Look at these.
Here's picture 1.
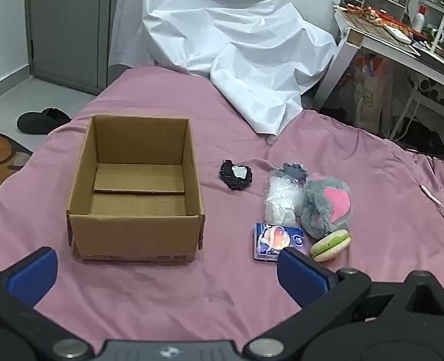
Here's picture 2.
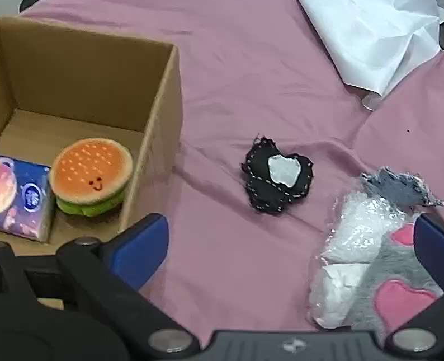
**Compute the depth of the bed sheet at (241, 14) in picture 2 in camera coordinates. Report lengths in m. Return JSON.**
{"value_m": 0.444}

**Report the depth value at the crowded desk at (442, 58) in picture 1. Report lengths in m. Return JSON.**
{"value_m": 0.791}

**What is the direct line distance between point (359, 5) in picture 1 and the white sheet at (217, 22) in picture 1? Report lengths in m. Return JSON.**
{"value_m": 0.460}

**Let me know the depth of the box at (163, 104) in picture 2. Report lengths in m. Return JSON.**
{"value_m": 0.237}

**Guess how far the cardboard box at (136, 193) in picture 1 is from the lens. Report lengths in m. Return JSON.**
{"value_m": 0.496}

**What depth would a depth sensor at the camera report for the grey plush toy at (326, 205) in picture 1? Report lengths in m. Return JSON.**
{"value_m": 0.454}

